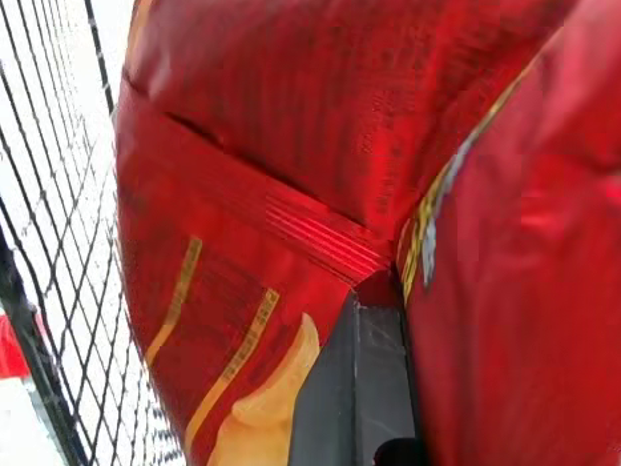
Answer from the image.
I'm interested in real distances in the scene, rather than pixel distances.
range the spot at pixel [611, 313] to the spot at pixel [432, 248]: 1.0 inches
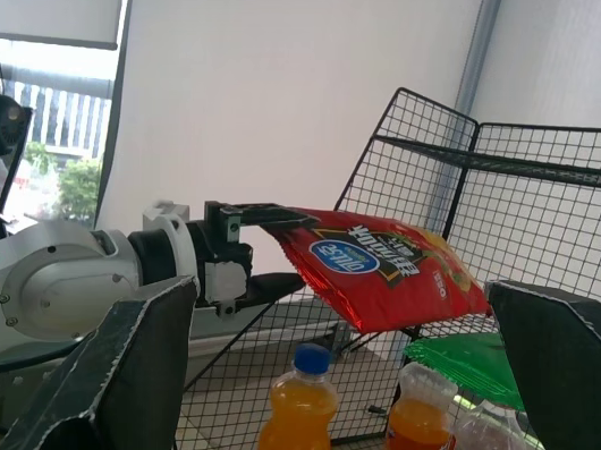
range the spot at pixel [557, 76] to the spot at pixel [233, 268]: 27.4 inches
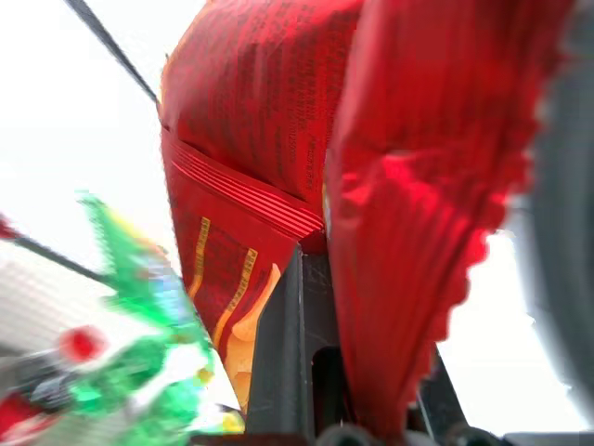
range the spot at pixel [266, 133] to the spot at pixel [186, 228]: 2.4 inches
